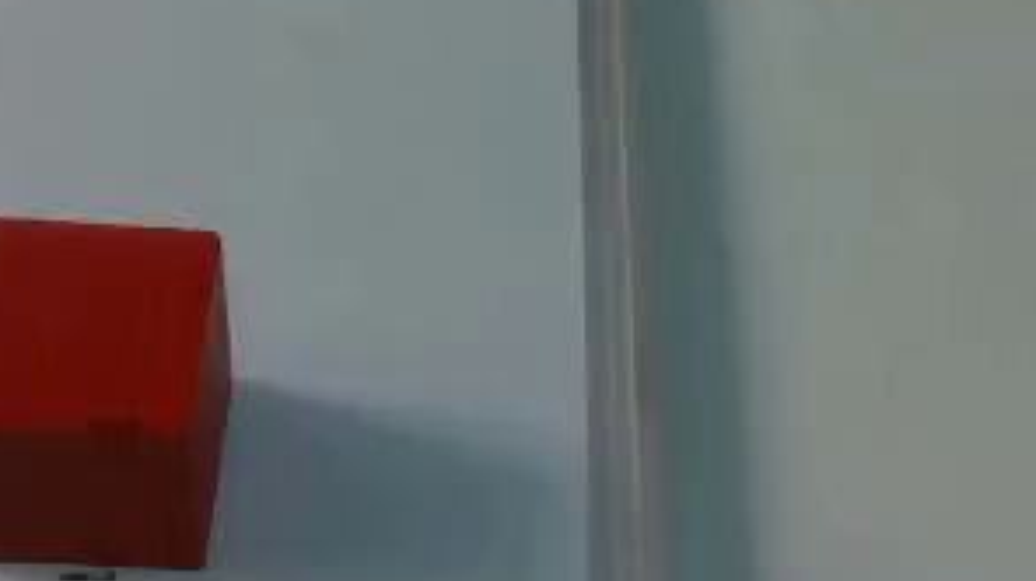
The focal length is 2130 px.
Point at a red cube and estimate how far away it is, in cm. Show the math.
Position in the image: (78, 386)
Endpoints: (64, 568), (87, 222)
Span in the image = √((87 - 64)² + (568 - 222)²) = 347 px
Physical span ≈ 7.0 cm
Depth = focal length · physical span / span in the image = 2130 · 7.0 / 347 = 43.0 cm
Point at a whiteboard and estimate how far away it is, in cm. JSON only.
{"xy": [593, 215], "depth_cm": 49.8}
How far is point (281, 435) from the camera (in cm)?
45.3
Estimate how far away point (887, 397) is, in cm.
46.9
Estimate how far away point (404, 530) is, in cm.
43.9
